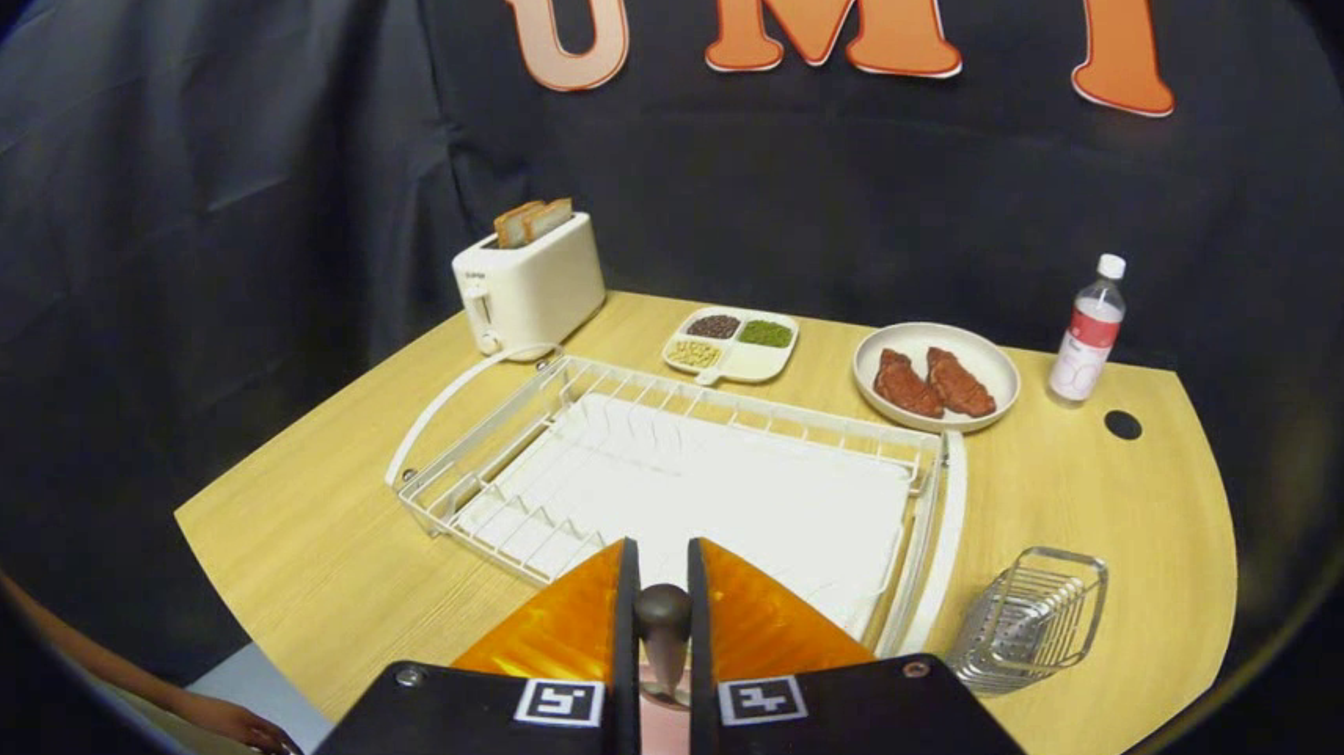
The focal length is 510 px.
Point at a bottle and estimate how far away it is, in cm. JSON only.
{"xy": [1088, 330], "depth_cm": 38.3}
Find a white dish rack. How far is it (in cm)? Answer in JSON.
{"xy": [517, 440], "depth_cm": 46.6}
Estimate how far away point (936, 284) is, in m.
0.633
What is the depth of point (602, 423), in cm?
48.7
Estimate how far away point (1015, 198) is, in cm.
51.0
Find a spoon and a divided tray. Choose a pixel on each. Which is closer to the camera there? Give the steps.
Spoon: pixel (661, 627), depth ≈ 10.0 cm
Divided tray: pixel (734, 347), depth ≈ 59.5 cm
Comparison: 10.0 < 59.5
Closer to the camera: spoon
